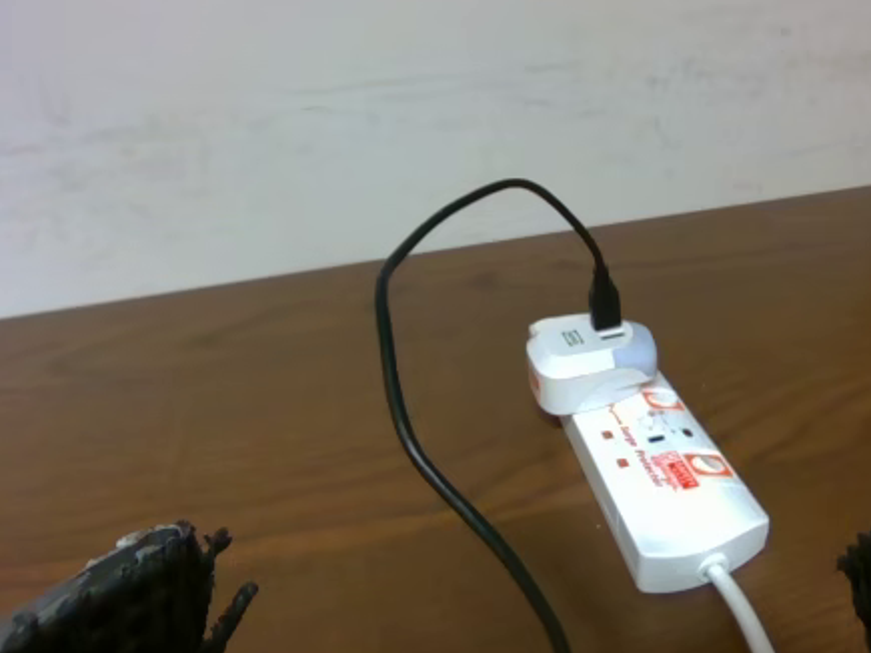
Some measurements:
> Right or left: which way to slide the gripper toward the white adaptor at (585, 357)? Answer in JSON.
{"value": "right"}
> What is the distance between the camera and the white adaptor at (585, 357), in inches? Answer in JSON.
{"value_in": 13.7}
